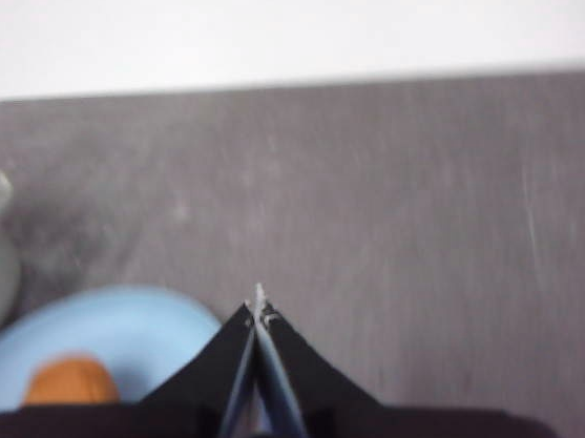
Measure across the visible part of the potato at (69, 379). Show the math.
Actual size ≈ 4.6 cm
Edge pixels: (31, 381), (112, 378)
Size in pixels = √((112 - 31)² + (381 - 378)²) = 81 px
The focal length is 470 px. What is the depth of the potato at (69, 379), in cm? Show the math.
Distance = focal length · actual size / size in pixels = 470 · 4.6 / 81 = 26.7 cm
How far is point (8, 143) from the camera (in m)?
0.679
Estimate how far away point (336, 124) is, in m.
0.602
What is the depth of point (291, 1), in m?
0.662
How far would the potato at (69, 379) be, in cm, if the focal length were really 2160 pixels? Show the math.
Distance = focal length · actual size / size in pixels = 2160 · 4.6 / 81 = 122.7 cm
